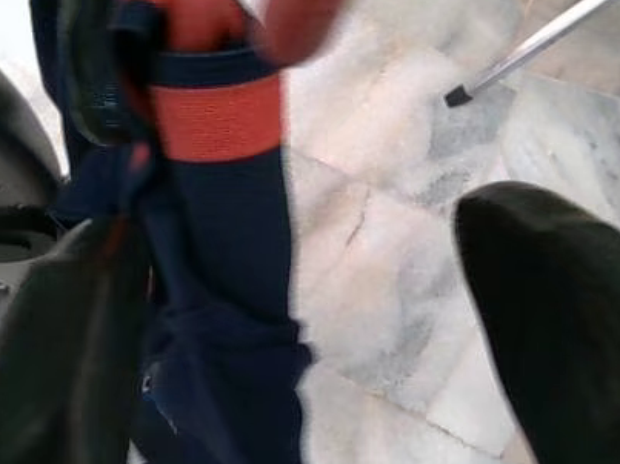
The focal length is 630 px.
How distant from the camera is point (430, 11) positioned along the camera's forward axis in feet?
3.539

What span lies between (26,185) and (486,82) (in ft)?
2.495

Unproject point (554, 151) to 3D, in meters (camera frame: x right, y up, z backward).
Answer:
(0.385, 0.127, -1.028)

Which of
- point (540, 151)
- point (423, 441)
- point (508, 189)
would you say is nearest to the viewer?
point (508, 189)

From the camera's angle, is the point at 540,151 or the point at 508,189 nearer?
the point at 508,189

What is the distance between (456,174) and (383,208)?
0.429 feet

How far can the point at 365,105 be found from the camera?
39.29 inches

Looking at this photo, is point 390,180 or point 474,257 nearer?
point 474,257

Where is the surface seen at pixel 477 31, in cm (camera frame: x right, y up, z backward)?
(27.6, 33.3, -108.1)

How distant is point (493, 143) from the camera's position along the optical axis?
1.012 m

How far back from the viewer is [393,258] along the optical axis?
919mm

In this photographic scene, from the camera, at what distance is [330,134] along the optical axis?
0.971m

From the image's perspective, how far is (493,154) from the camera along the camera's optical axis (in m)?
1.006

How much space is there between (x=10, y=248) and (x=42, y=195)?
5.8 centimetres

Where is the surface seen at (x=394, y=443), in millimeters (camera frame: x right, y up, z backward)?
(113, -284, -833)

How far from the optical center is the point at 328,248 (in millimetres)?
909

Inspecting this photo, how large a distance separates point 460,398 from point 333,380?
0.590 feet

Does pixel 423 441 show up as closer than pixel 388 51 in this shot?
Yes

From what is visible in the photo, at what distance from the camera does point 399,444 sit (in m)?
0.833

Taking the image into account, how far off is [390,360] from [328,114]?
0.388 meters

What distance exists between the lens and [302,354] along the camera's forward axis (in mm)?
147

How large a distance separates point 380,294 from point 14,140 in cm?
60.9

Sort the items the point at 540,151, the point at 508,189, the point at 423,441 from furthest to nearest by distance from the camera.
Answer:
the point at 540,151, the point at 423,441, the point at 508,189
